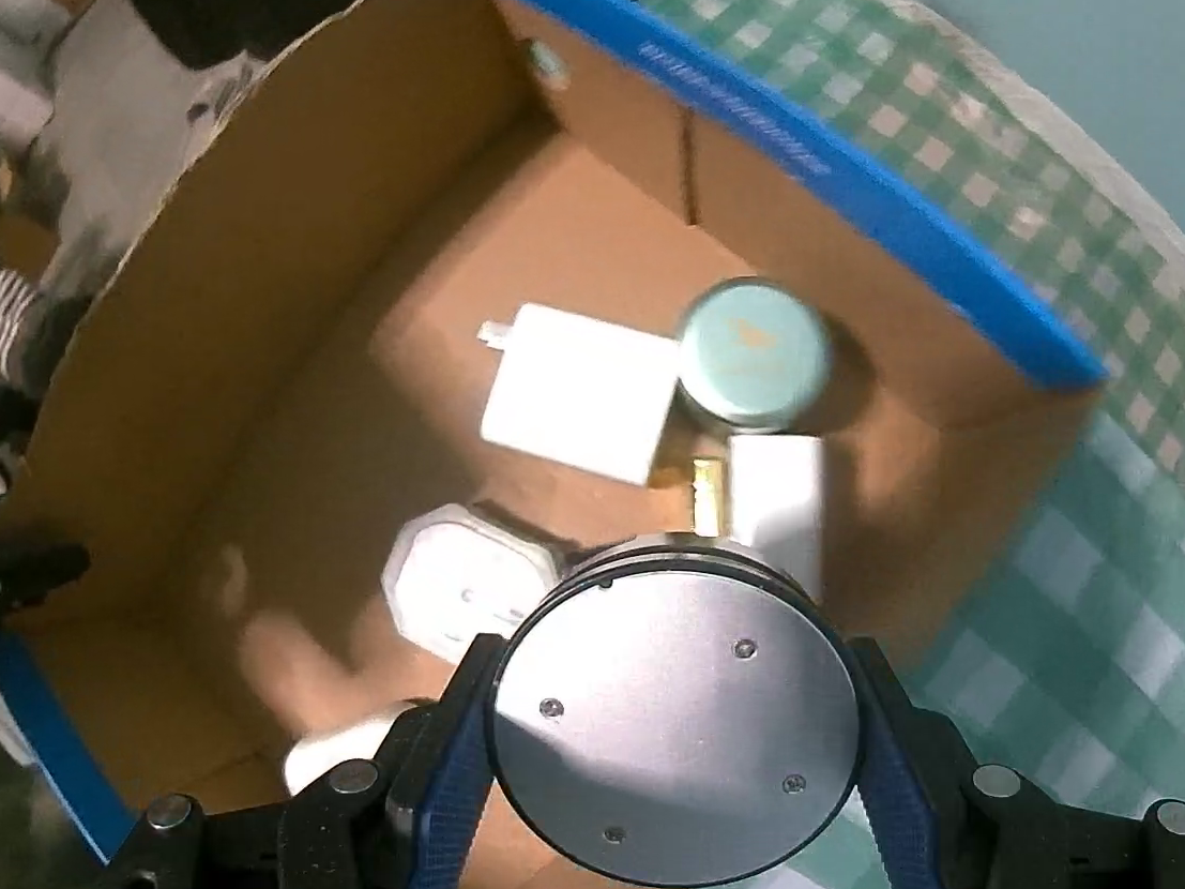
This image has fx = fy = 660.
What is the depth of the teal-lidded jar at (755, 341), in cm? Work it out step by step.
True size ≈ 4.3 cm
Edge pixels: (755, 279), (755, 432)
Size in the image = 432 - 279 = 153 px
Depth = focal length × true size / size in the image = 660 × 4.3 / 153 = 18.5 cm
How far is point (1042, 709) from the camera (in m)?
0.231
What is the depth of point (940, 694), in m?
0.233
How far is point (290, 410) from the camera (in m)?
0.247
